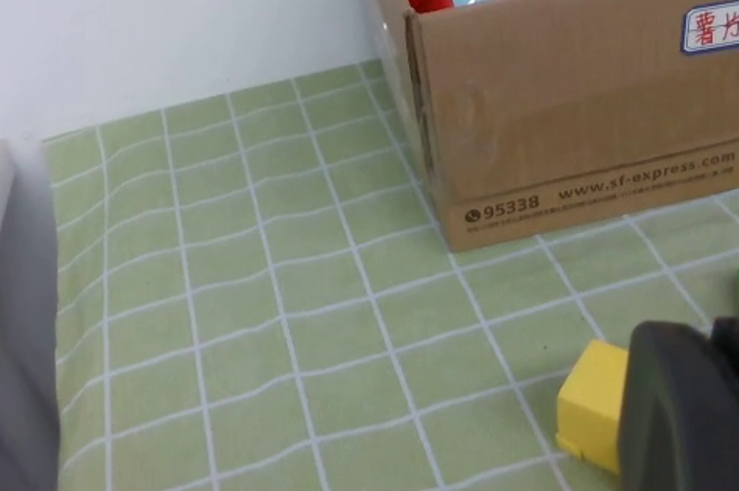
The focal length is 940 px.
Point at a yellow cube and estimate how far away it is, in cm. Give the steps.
Position in the image: (593, 404)
Edges: (585, 460), (595, 340)
Span in the image = √((595 − 585)² + (460 − 340)²) = 120 px
Real span ≈ 5.1 cm
Depth = focal length × real span ÷ span in the image = 940 × 5.1 ÷ 120 = 40.0 cm
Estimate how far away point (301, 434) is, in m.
0.453
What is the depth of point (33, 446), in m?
0.836
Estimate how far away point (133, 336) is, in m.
0.529
